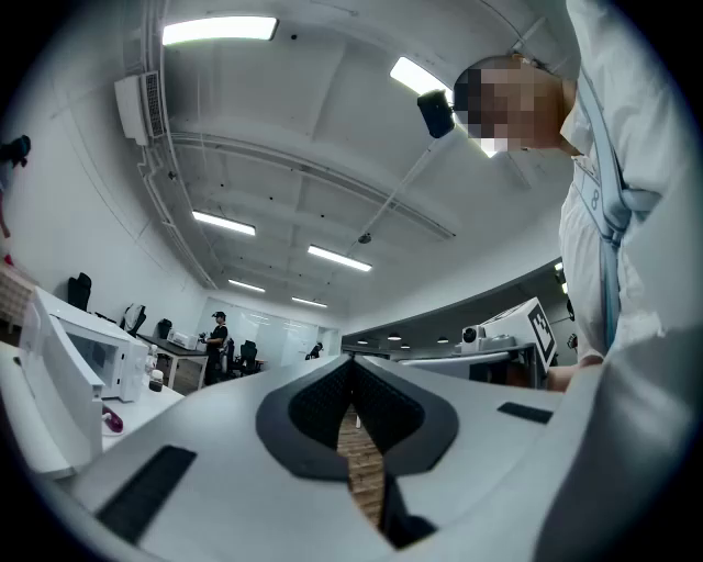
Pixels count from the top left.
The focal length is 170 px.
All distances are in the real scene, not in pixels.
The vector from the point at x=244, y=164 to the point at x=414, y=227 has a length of 124 inches.
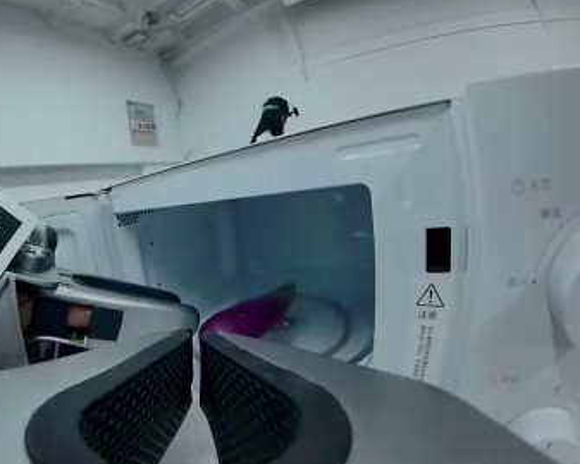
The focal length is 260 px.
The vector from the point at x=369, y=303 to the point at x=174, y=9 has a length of 125 inches.
